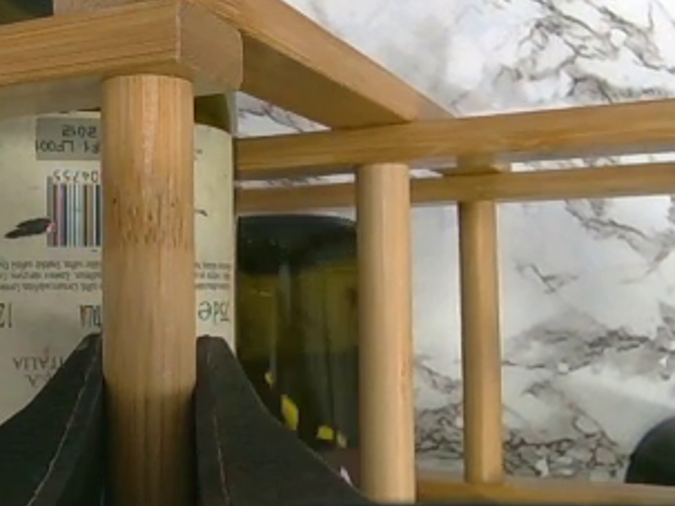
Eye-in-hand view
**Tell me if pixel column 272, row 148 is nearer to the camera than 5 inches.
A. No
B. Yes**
A. No

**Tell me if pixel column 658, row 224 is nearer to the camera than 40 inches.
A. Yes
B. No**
A. Yes

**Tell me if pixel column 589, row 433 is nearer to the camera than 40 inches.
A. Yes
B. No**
A. Yes

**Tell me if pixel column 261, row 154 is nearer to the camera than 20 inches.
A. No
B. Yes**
B. Yes

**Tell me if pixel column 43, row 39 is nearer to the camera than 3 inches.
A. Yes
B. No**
B. No

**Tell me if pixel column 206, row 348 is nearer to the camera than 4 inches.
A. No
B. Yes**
A. No

